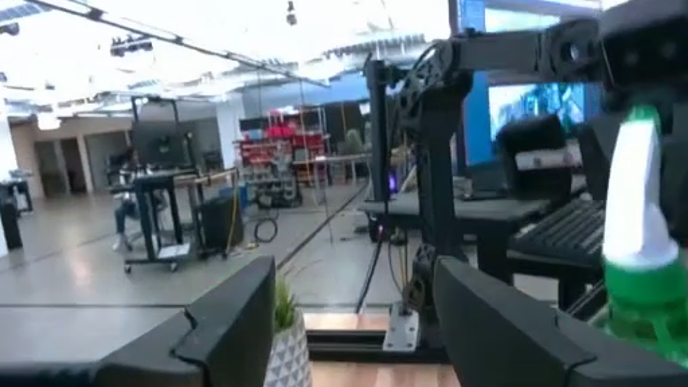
How much does the wrist need to advance for the fingertips to be even with the green spray bottle @ [652, 316] (cm)?
=> 6.2
Is the green spray bottle @ [652, 316] located at the right of the gripper, in this picture? Reply YES or NO.
=> YES
Which way, up or down in the wrist camera picture, should the jaws move so they point straight at the green spray bottle @ [652, 316]?
=> down
